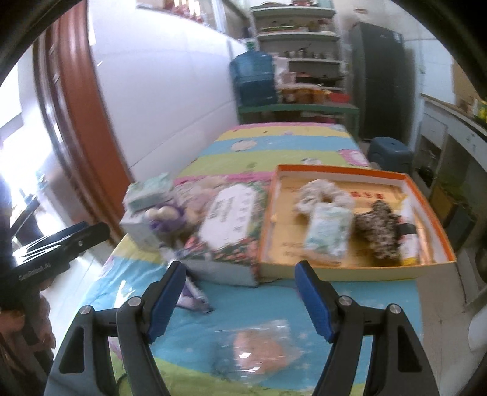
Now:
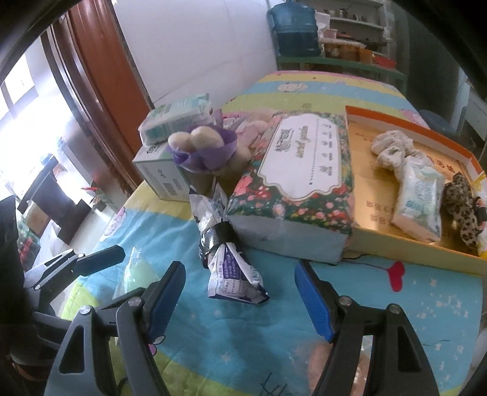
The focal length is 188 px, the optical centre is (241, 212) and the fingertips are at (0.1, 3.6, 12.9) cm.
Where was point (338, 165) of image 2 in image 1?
[246, 225]
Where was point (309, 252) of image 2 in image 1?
[233, 280]
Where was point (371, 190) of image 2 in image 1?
[289, 233]
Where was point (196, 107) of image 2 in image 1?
[161, 187]
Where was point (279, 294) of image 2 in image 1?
[218, 307]
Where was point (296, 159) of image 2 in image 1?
[221, 223]
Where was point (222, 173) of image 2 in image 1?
[180, 232]
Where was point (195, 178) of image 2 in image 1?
[163, 237]
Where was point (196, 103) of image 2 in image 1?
[161, 184]
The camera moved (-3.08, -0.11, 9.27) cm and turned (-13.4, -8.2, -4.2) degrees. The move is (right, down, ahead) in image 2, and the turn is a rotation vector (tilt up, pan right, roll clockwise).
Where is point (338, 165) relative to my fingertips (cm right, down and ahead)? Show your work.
Same point in image 1: (246, 225)
Lens distortion: too large to triangulate
Estimated depth ≈ 11.7 cm
Right of the camera ≈ 6.9 cm
Down from the camera ≈ -3.3 cm
From the fingertips = (right, down, depth) - fingertips = (6.9, -3.3, 11.7) - (0.1, 3.6, 12.9) = (6.8, -6.9, -1.2) cm
Between the fingers? no
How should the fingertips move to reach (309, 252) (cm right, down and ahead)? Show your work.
Same point in image 1: (233, 280)
Lens distortion: too large to triangulate
Estimated depth ≈ 13.0 cm
Right of the camera ≈ 5.1 cm
Down from the camera ≈ 2.9 cm
From the fingertips = (right, down, depth) - fingertips = (5.1, 2.9, 13.0) - (0.1, 3.6, 12.9) = (5.0, -0.7, 0.1) cm
Between the fingers? maybe
